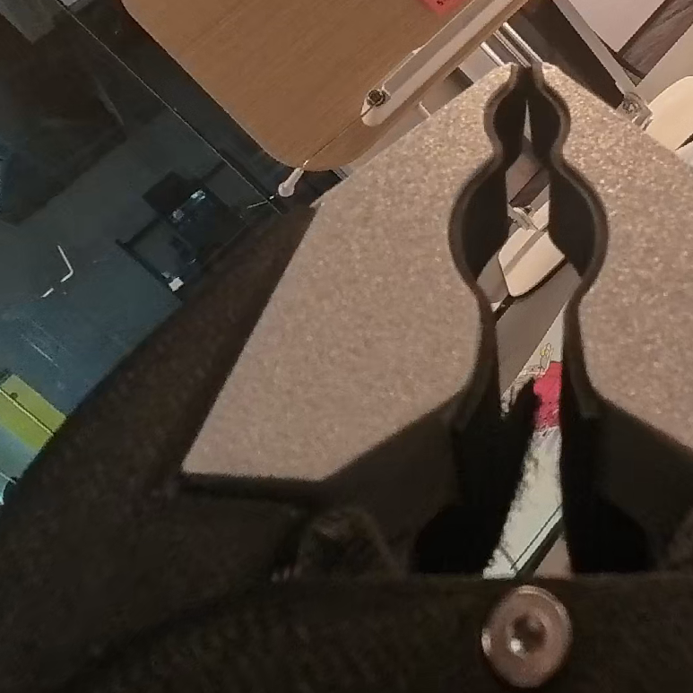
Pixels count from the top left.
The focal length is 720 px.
* **the point at <23, 81> range from camera:** 4.894 m.
* **the point at <220, 350>–the point at <315, 385> distance:** 0.012 m.
* **distance the point at <23, 81> to the point at <210, 23>:** 4.987 m.
* **greater camera distance (the point at <689, 118>, the point at <315, 385>):** The point at <689, 118>.
* **the point at <257, 369> depth value:** 0.082 m.
* **the point at <210, 23> depth:** 0.515 m.
* **range to the point at <142, 514>:** 0.073 m.
